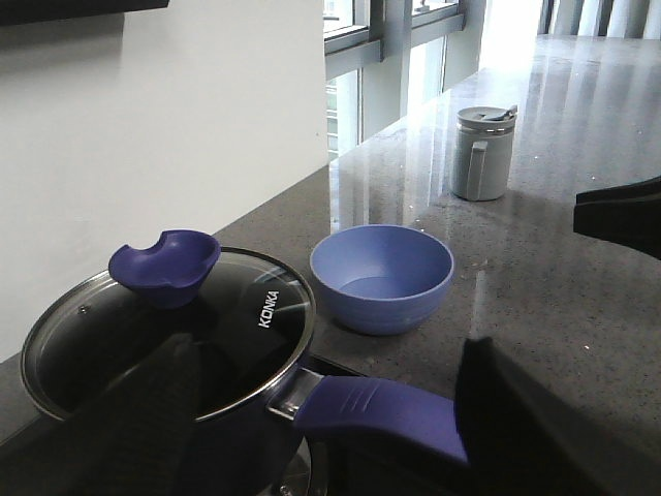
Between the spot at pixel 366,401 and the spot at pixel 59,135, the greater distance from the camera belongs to the spot at pixel 59,135.
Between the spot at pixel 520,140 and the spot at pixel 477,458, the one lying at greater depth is the spot at pixel 520,140.
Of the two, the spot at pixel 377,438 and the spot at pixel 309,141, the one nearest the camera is the spot at pixel 377,438.
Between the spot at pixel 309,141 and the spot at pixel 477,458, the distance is 0.786 meters.
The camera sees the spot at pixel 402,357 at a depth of 0.489 meters.
